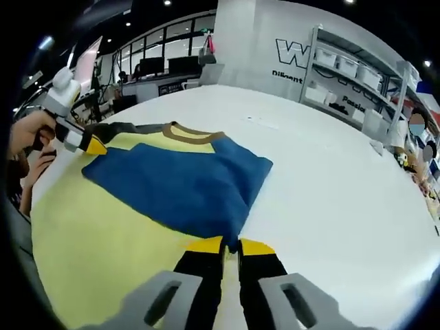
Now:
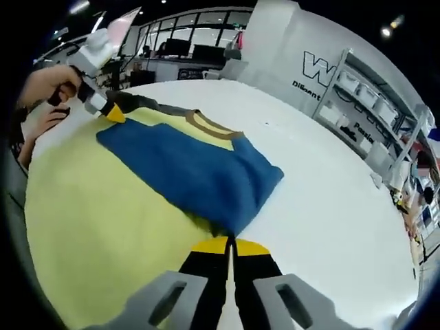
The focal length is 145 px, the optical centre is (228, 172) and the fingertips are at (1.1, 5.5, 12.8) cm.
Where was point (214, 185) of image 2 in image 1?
[199, 193]
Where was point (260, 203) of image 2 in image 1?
[251, 199]
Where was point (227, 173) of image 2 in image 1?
[211, 177]
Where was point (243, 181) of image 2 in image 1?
[229, 180]
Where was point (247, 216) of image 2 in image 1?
[239, 216]
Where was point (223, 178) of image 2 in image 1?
[207, 183]
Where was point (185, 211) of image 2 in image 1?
[174, 228]
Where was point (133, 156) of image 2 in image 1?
[116, 183]
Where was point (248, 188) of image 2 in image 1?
[235, 186]
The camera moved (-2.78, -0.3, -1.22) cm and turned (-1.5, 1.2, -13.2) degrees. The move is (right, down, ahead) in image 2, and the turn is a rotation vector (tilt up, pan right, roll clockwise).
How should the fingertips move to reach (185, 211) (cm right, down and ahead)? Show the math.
In image 1: (174, 228)
Lens distortion: too large to triangulate
Estimated depth: about 14.6 cm
Right of the camera: about -4.6 cm
Down from the camera: about 4.2 cm
Offset = (right, down, depth) - fingertips = (-4.6, 4.2, 14.6) - (1.1, 5.5, 12.8) = (-5.7, -1.3, 1.8) cm
If I closed now, would that point be between the fingertips? no
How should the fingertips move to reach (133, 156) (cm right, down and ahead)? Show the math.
In image 1: (116, 183)
Lens distortion: too large to triangulate
Estimated depth: about 17.3 cm
Right of the camera: about -13.5 cm
Down from the camera: about -2.2 cm
Offset = (right, down, depth) - fingertips = (-13.5, -2.2, 17.3) - (1.1, 5.5, 12.8) = (-14.6, -7.7, 4.5) cm
If I closed now, would that point be between the fingertips? no
